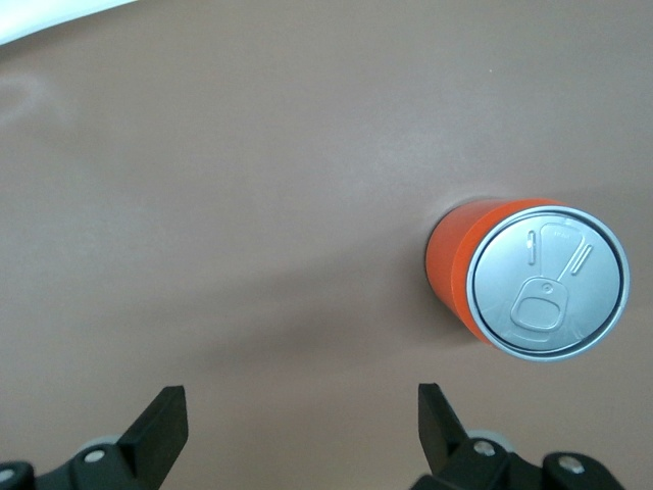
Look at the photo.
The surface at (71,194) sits 643 mm from the camera.
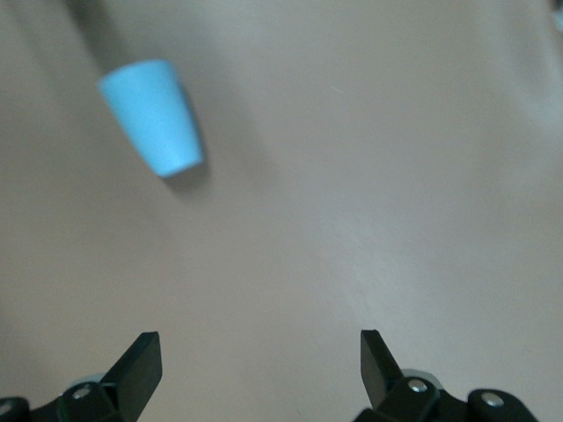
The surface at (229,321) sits 432 mm from the camera.
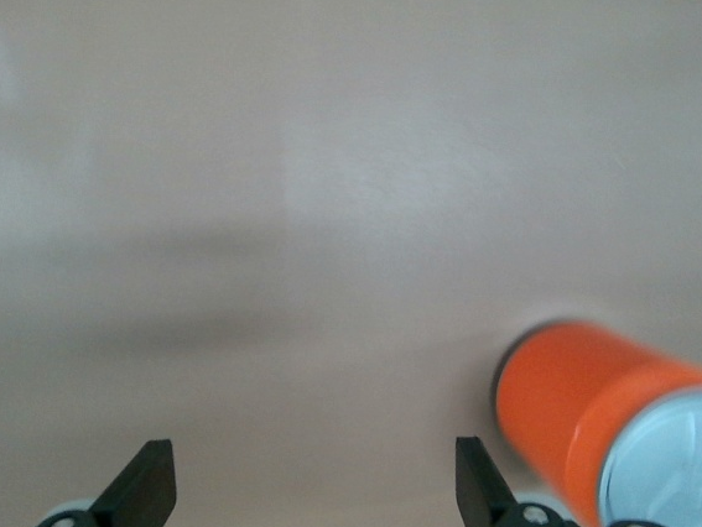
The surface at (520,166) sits 544 mm from the camera.
